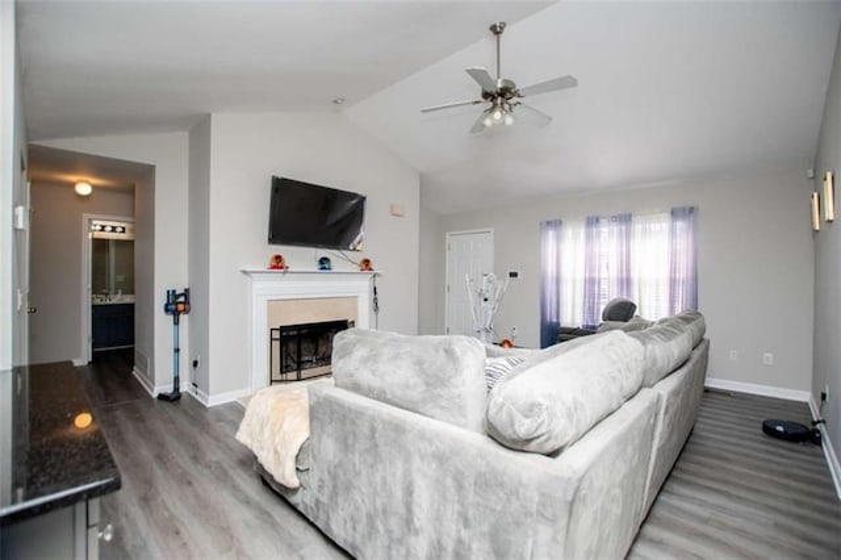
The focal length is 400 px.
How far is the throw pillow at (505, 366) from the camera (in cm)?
156.9
